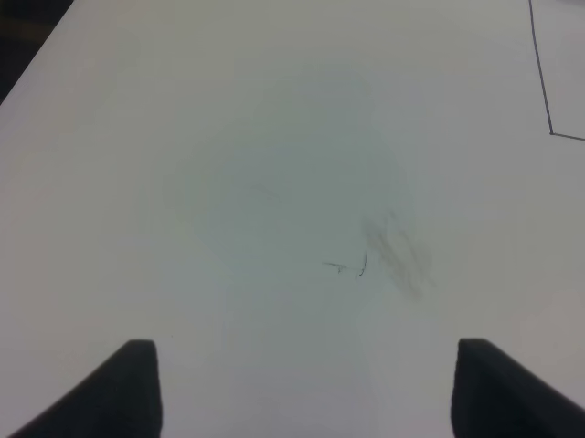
> depth of the spot at pixel (71, 184)
Give it in cm. Round it. Return JSON.
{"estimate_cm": 36}
> How far off is the spot at pixel (33, 178) from whoever took this picture? Give it in cm. Round it. Return JSON.
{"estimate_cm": 36}
> Range to the spot at pixel (367, 92)? Give it in cm. Round it. Return JSON.
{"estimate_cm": 44}
> I'd like the distance from the camera to the spot at pixel (431, 46). Give it in cm. Round it. Return JSON.
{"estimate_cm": 47}
> What's the distance from my viewpoint to the spot at pixel (205, 217)? Give it in cm. Round it. Return JSON.
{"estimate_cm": 36}
> the camera and the spot at pixel (462, 145) less than 90 centimetres apart? Return JSON.
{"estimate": true}
